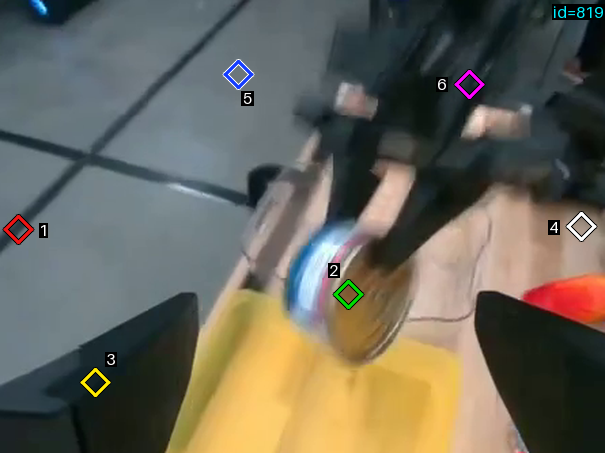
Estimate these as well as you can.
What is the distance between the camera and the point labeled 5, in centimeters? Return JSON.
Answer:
{"estimate_cm": 252.4}
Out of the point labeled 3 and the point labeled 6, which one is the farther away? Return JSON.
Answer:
{"estimate": "point labeled 6"}
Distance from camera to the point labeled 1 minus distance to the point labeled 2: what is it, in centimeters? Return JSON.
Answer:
{"estimate_cm": 156.9}
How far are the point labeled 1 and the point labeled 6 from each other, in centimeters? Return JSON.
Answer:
{"estimate_cm": 203.2}
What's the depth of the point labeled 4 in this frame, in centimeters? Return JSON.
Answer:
{"estimate_cm": 61.4}
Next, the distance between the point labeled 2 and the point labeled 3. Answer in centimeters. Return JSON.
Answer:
{"estimate_cm": 20.9}
